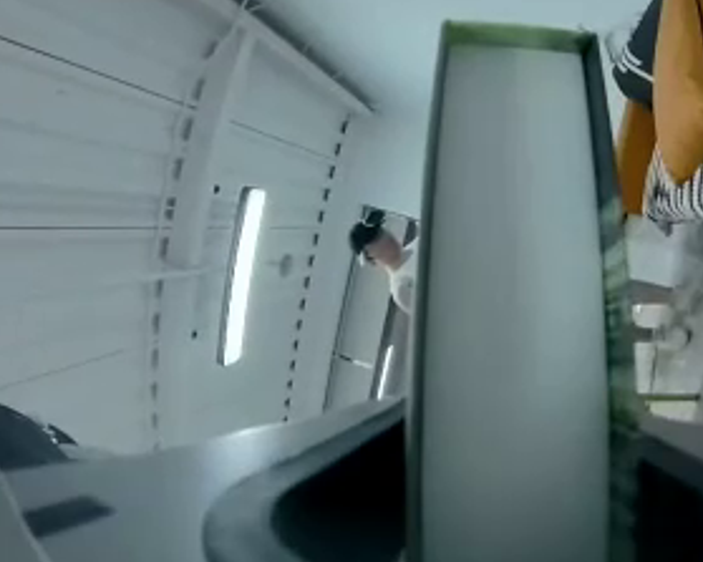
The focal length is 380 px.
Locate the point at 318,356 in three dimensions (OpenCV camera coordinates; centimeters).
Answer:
(-37.4, 83.4, 446.8)

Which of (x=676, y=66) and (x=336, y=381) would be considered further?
(x=336, y=381)

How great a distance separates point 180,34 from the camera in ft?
6.159

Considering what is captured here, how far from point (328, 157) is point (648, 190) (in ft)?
10.198

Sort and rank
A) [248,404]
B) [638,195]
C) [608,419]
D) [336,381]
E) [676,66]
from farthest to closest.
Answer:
[336,381], [248,404], [638,195], [676,66], [608,419]

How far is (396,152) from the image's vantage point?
3.703 metres

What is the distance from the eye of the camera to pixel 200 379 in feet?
10.149

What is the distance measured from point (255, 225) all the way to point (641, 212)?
88.16 inches

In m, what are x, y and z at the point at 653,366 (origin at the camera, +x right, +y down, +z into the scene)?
(1.467, 0.501, 1.511)

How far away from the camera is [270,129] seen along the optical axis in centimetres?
288.6

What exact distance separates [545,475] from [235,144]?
2.855m

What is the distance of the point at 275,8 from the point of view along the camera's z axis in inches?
79.03

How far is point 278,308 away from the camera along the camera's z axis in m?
3.926

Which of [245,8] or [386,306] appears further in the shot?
[386,306]

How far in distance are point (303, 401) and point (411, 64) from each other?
3.800 meters

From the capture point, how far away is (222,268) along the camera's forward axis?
2.978m

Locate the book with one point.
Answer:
(507, 389)

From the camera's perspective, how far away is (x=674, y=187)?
3.087 ft
